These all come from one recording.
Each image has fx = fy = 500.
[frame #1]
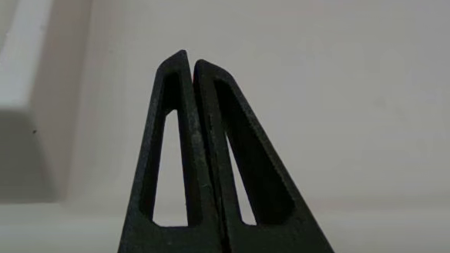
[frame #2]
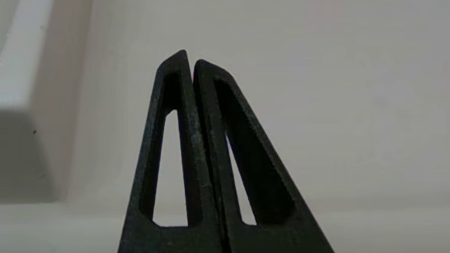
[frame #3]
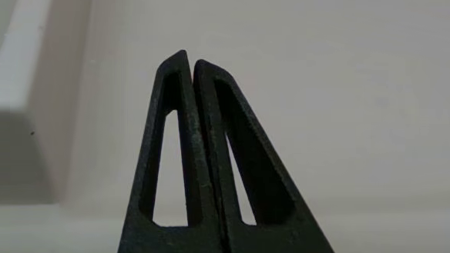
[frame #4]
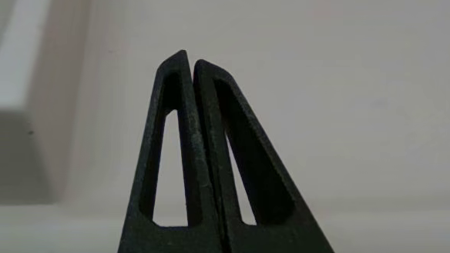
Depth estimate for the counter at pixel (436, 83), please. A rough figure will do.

258 mm

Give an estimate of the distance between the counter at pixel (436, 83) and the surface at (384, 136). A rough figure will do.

49 mm

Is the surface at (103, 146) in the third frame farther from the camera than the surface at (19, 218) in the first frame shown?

yes

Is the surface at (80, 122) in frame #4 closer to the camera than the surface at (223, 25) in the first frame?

yes

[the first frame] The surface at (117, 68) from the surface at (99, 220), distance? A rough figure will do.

92 mm

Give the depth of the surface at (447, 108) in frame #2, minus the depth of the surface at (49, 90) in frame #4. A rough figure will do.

68 mm

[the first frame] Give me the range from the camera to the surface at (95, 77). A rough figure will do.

244 mm

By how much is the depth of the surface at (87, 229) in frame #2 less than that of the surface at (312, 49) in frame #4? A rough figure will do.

87 mm

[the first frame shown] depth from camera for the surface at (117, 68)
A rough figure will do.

250 mm

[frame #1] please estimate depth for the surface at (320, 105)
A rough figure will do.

244 mm

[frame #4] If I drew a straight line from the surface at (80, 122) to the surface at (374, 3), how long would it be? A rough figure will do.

186 mm

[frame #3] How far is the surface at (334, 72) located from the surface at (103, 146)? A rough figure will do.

122 mm

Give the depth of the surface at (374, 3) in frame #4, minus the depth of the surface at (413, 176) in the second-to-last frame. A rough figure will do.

80 mm

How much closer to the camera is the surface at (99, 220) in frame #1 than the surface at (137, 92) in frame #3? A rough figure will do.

52 mm

